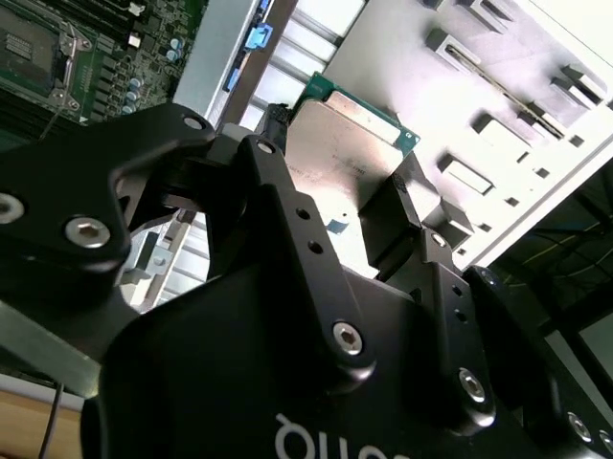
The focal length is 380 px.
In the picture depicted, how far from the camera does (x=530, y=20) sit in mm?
295

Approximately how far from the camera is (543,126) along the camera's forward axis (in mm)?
321

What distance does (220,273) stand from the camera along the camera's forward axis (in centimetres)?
10.3

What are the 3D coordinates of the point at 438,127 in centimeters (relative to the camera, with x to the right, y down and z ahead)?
(12.3, -9.3, 34.8)

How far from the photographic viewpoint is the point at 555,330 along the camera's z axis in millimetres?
1661

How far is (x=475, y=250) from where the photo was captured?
44.2 cm

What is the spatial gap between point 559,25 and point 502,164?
0.122m

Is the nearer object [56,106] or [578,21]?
[578,21]

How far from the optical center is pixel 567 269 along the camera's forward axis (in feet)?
4.980

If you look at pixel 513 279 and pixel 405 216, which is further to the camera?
pixel 513 279

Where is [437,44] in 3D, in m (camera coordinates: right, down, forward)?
(0.102, -0.141, 0.289)

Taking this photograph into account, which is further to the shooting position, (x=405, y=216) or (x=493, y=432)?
(x=405, y=216)

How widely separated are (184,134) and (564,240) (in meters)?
1.676

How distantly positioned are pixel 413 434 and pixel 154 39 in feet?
1.057

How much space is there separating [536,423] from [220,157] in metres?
0.106

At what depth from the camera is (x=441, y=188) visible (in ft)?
1.268

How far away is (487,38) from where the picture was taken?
0.303m
